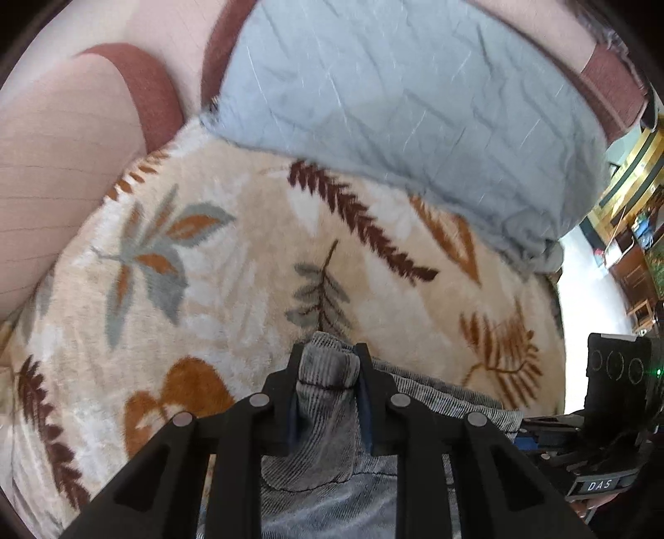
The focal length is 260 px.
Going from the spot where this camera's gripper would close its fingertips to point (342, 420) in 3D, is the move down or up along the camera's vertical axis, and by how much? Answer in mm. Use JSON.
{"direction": "down", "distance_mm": 24}

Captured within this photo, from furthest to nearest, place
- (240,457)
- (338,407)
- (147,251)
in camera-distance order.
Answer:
1. (147,251)
2. (338,407)
3. (240,457)

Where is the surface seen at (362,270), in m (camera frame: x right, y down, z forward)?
(0.034, -0.014, 0.243)

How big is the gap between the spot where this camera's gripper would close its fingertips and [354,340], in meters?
0.076

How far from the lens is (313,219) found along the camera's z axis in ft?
0.858

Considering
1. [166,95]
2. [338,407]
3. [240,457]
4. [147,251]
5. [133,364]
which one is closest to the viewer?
[240,457]

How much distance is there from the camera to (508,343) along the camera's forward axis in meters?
0.241

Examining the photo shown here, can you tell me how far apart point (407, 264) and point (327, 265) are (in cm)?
8.9

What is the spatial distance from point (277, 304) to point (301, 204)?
4.88 inches

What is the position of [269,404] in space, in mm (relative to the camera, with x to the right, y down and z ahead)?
(-19, 39, 75)

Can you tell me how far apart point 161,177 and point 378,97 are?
28.9cm

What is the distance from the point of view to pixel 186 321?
177 millimetres

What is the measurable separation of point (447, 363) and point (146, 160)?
17.05 inches

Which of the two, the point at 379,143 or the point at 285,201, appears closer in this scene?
the point at 285,201

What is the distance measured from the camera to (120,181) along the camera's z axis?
231 millimetres

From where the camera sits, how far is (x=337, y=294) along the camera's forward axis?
22.1 cm

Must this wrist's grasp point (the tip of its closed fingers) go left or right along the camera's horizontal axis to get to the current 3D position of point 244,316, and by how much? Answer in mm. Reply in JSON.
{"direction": "left", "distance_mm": 64}

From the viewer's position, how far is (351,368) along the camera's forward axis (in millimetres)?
101

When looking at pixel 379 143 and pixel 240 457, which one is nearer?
pixel 240 457

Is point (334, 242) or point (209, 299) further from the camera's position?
point (334, 242)

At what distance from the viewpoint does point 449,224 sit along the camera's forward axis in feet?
1.048

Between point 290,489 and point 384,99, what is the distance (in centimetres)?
38.0

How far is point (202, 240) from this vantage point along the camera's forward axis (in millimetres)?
216

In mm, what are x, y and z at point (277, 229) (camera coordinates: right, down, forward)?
(-49, -54, 243)

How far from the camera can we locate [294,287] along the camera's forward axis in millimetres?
215

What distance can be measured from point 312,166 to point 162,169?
0.657ft

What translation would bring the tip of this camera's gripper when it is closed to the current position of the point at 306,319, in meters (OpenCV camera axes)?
(-0.016, -0.007, 0.072)
